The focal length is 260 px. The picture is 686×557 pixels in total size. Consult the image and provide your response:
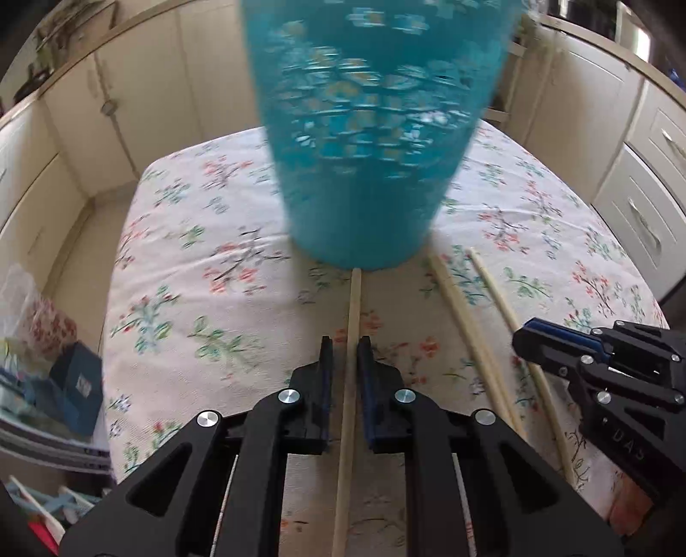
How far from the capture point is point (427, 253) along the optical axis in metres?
0.17

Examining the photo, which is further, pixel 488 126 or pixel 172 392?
pixel 488 126

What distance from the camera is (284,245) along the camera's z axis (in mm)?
168

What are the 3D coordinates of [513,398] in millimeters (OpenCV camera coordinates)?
(94, 66, 111)

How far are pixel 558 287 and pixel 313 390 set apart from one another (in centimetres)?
19.4

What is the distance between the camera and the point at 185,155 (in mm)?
237

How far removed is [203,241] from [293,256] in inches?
2.72

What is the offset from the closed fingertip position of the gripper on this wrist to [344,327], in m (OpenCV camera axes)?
(0.002, -0.009, 0.007)

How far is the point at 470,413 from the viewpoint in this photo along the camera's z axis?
0.358 ft

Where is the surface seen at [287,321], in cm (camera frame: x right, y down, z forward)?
(-2.9, 2.3, 13.8)

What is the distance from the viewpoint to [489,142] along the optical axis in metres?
0.28

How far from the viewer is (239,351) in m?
0.13

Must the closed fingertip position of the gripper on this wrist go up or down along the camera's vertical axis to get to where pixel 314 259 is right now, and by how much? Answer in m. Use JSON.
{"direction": "up", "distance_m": 0.047}

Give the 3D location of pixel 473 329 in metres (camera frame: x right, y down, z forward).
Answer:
(0.076, 0.029, 0.136)

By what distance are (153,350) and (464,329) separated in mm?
179

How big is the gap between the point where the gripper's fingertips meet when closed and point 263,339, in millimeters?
41

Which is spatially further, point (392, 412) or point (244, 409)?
point (244, 409)

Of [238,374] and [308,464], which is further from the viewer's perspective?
[238,374]

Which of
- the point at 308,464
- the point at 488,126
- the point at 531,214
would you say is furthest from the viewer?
the point at 488,126

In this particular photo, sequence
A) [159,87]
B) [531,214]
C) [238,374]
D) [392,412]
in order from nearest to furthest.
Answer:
1. [392,412]
2. [238,374]
3. [531,214]
4. [159,87]

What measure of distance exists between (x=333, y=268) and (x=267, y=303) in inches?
1.76

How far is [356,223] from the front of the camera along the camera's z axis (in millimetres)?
123

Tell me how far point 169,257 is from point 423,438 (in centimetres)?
18.4

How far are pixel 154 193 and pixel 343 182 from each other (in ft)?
0.69

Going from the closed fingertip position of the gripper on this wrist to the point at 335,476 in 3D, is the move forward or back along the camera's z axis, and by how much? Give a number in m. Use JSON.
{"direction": "back", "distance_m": 0.037}

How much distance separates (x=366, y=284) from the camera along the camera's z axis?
15.4cm

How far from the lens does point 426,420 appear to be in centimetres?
6.6
